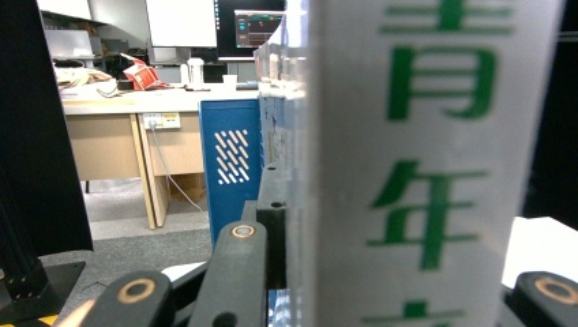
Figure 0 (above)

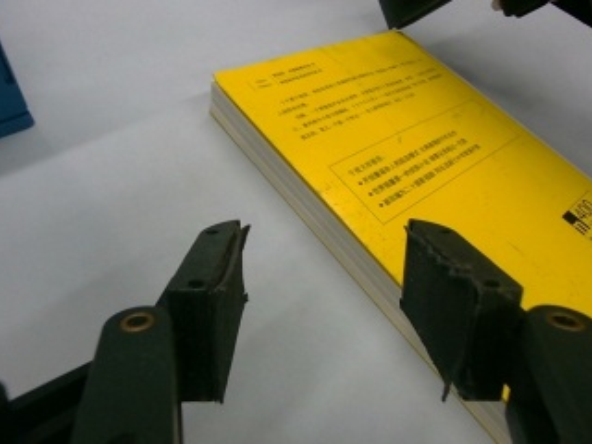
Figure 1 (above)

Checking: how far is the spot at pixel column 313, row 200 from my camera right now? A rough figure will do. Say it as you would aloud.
sixteen centimetres
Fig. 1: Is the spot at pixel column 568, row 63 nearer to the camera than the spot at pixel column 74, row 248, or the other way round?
the spot at pixel column 74, row 248
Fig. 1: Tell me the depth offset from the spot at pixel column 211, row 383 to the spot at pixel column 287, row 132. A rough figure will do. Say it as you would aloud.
ten centimetres
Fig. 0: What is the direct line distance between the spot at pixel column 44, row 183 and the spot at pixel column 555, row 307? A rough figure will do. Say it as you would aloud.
one hundred fifty centimetres
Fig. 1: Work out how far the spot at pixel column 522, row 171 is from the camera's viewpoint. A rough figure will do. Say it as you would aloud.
twenty centimetres
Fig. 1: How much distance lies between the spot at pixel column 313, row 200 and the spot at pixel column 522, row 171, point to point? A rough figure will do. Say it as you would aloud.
eleven centimetres
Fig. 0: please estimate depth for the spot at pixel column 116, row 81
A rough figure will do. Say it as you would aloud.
one hundred seventy-one centimetres
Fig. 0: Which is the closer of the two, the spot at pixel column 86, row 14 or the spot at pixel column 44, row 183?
the spot at pixel column 44, row 183
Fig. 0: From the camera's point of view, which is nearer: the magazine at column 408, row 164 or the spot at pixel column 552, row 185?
the magazine at column 408, row 164
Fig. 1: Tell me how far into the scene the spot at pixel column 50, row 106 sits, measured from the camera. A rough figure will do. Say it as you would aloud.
eighteen centimetres
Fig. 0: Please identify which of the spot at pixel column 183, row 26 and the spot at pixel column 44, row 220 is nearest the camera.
the spot at pixel column 44, row 220
